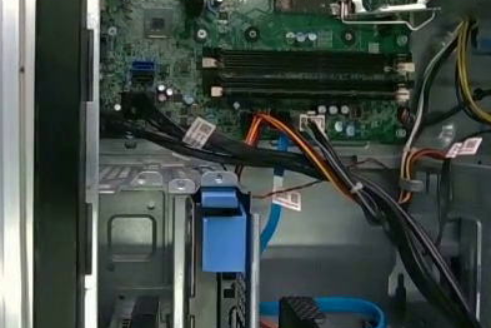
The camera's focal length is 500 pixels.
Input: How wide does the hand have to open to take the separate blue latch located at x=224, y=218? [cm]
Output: 2.1
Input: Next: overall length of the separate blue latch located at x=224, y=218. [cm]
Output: 4.0
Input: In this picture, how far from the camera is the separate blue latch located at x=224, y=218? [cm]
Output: 23.4
